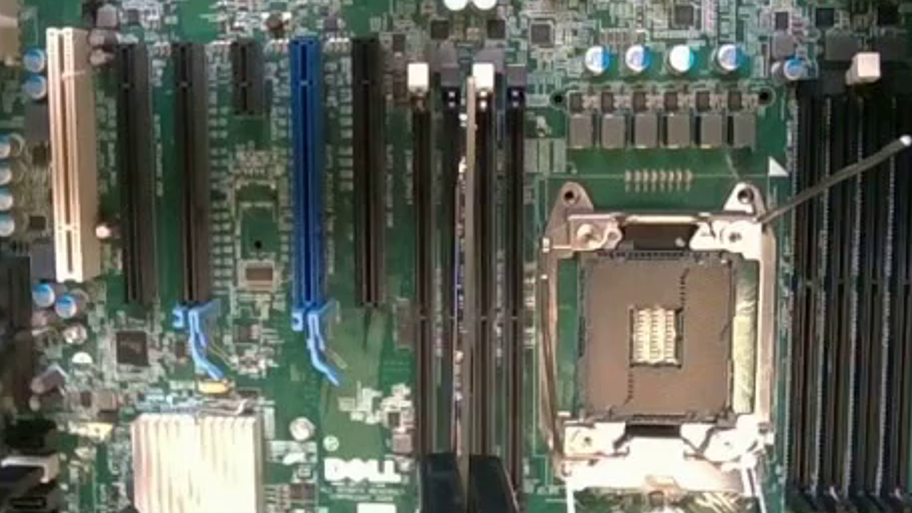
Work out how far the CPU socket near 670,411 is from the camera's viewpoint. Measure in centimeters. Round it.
27 cm
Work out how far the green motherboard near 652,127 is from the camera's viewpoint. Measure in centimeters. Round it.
26 cm
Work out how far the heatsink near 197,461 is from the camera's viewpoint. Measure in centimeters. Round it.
28 cm
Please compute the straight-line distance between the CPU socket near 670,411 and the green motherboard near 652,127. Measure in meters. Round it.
0.10 m
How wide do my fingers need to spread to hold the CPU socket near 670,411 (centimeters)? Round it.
8 cm
